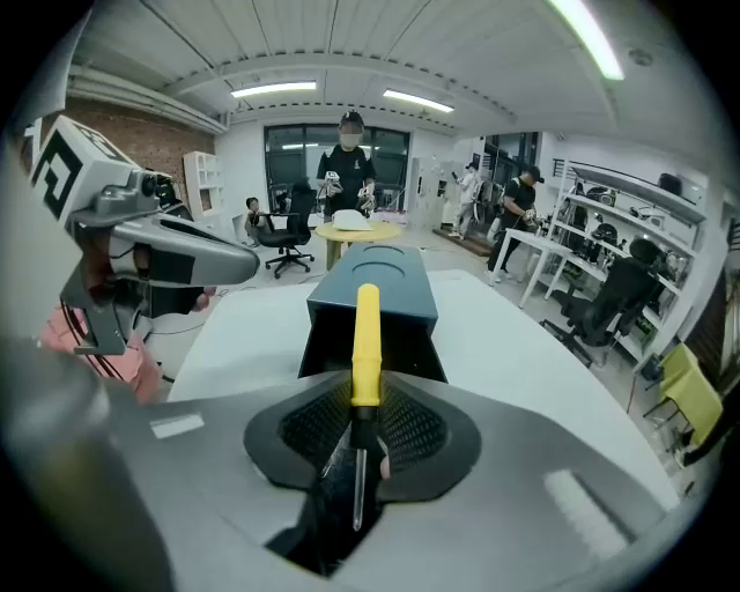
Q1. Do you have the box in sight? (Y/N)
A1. Y

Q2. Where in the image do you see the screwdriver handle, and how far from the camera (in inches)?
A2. (365, 343), 4.5 inches

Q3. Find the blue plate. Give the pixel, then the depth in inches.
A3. Can't see any blue plate

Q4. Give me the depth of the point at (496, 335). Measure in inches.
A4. 9.7

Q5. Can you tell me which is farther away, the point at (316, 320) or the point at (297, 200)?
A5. point at (297, 200)

